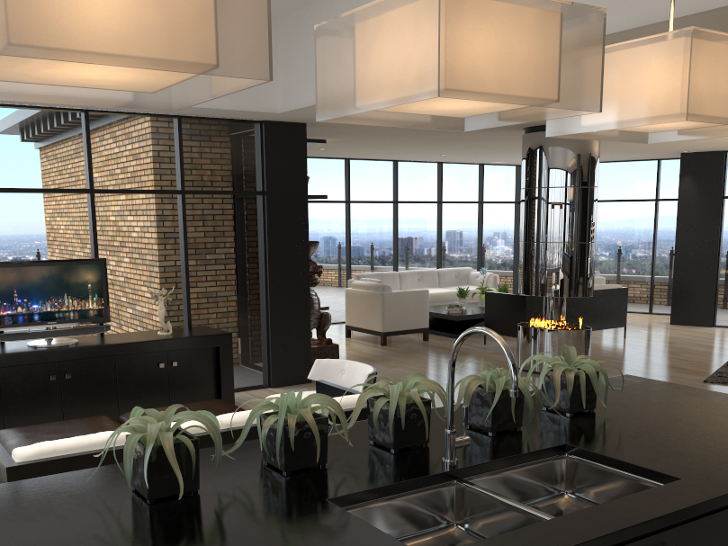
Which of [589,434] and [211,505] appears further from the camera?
[589,434]

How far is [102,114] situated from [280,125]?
1750 mm

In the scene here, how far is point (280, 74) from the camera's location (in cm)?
757

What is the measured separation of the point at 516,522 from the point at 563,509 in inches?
17.5

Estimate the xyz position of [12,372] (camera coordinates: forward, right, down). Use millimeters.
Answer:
(6359, -2834, 804)

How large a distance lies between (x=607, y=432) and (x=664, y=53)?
1.18m

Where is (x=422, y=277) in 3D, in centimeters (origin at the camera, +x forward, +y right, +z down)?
(1404, 103, 9)

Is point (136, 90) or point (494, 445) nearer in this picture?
point (136, 90)

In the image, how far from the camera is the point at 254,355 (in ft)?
27.3

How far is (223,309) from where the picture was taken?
8.11m

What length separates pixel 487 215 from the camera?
15.3 metres

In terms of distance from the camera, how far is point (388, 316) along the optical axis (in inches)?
436

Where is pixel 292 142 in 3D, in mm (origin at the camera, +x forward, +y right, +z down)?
(8333, -735, -1318)

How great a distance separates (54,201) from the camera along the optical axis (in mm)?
7175

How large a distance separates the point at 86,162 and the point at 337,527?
6211mm

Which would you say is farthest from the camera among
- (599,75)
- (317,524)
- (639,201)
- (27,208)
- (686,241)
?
(639,201)

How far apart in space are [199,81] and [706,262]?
12.2 meters

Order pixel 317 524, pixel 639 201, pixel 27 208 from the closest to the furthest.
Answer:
pixel 317 524 → pixel 27 208 → pixel 639 201

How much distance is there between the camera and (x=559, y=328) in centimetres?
894

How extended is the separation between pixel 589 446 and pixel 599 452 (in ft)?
0.22

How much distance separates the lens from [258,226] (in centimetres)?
828

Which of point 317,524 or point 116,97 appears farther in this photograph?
point 116,97

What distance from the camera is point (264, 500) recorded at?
6.50 ft
